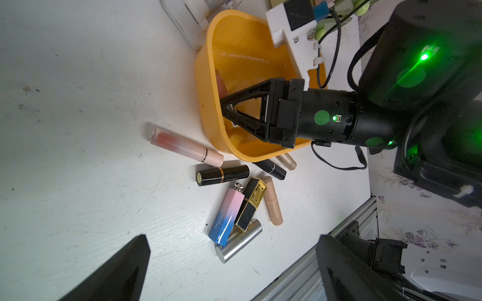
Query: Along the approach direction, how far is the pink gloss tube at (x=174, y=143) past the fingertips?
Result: Along the gripper's pointing direction, the pink gloss tube at (x=174, y=143) lies ahead of the fingertips by 11.4 cm.
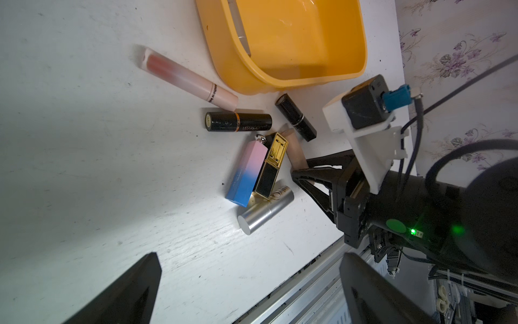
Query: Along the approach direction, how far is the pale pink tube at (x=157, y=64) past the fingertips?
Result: Along the gripper's pointing direction, the pale pink tube at (x=157, y=64) lies ahead of the fingertips by 11.3 cm.
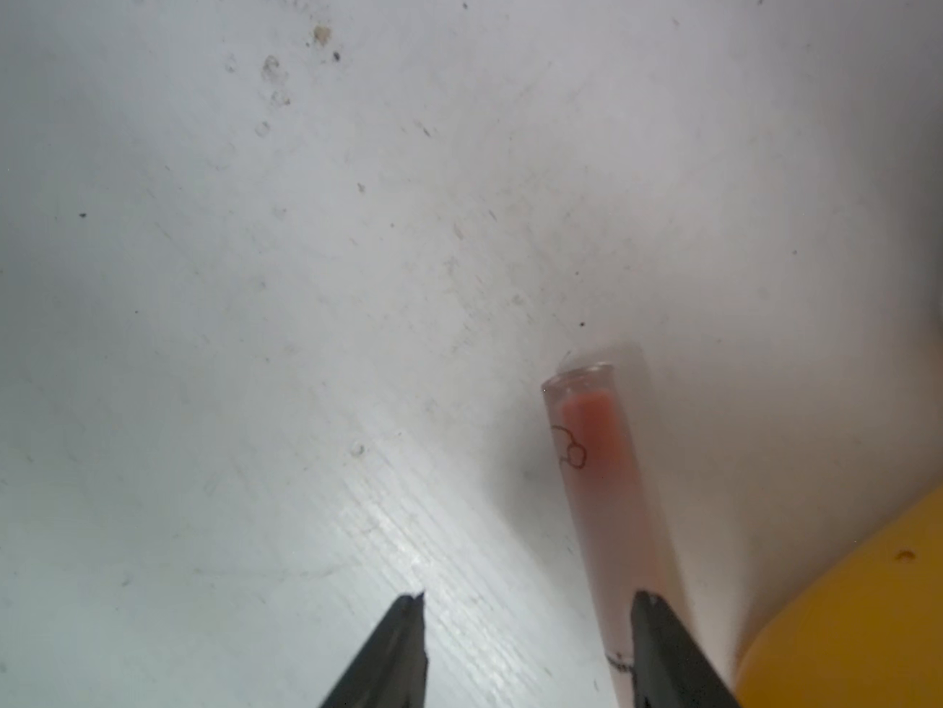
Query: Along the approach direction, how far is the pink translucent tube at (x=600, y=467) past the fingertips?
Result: Along the gripper's pointing direction, the pink translucent tube at (x=600, y=467) lies ahead of the fingertips by 3.1 cm.
